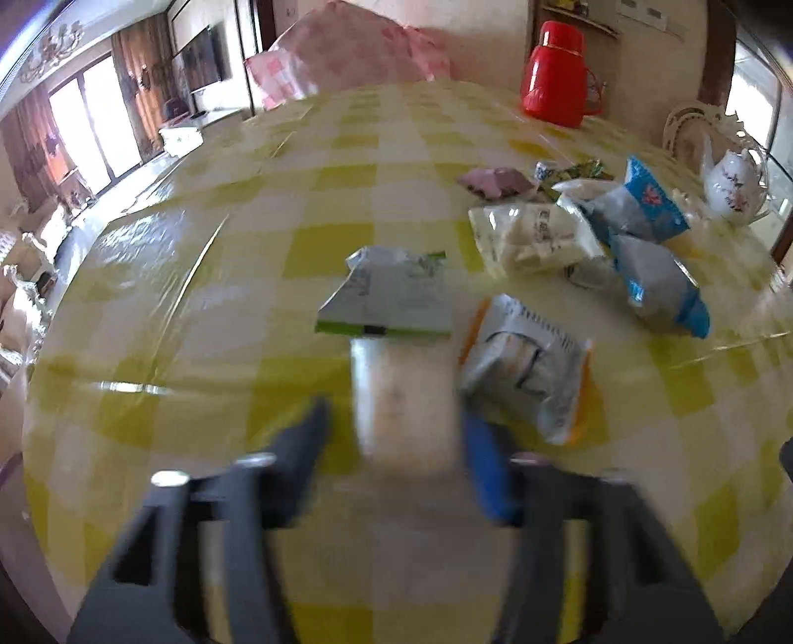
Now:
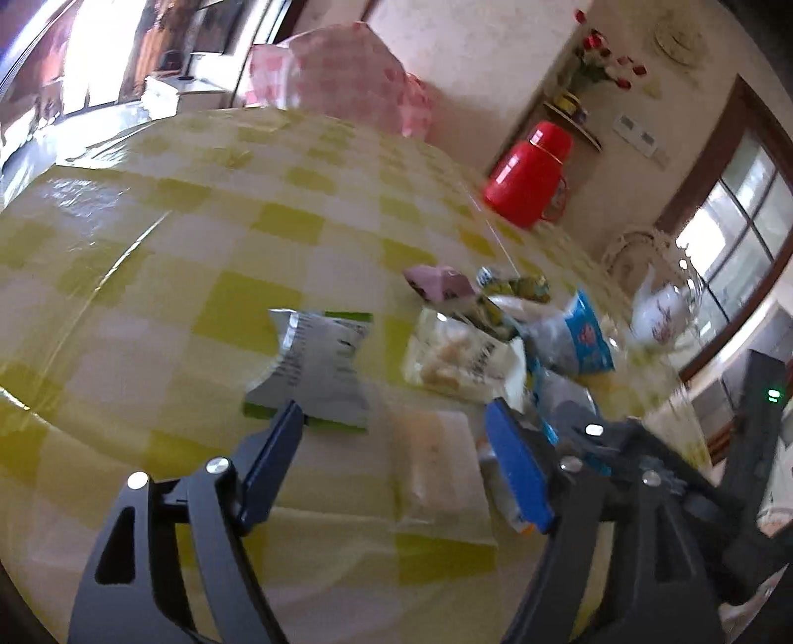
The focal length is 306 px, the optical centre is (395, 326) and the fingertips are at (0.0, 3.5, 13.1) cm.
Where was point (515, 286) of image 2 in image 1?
[573, 173]
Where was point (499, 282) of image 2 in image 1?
[557, 173]
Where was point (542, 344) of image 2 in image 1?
[611, 215]
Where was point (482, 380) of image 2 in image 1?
[557, 245]
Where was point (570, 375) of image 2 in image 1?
[646, 238]
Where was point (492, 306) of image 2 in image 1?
[552, 191]
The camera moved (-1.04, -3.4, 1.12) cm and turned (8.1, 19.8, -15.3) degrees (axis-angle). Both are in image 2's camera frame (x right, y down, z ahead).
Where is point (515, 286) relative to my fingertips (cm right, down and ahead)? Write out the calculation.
In image 1: (573, 173)
Lens distortion: too large to triangulate
Depth ≈ 30.4 cm
Right of the camera ≈ 12.7 cm
Down from the camera ≈ -4.2 cm
Offset = (right, down, depth) - fingertips = (12.7, -4.2, 30.4) - (0.0, 3.5, 13.1) = (12.7, -7.7, 17.3) cm
Would closing now pinch that exact spot? no
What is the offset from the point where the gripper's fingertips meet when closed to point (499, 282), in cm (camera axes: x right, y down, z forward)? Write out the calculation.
In image 1: (557, 173)
Lens distortion: too large to triangulate
Depth ≈ 29.5 cm
Right of the camera ≈ 10.5 cm
Down from the camera ≈ -4.4 cm
Offset = (right, down, depth) - fingertips = (10.5, -4.4, 29.5) - (0.0, 3.5, 13.1) = (10.5, -7.9, 16.4) cm
Would closing now pinch that exact spot? no
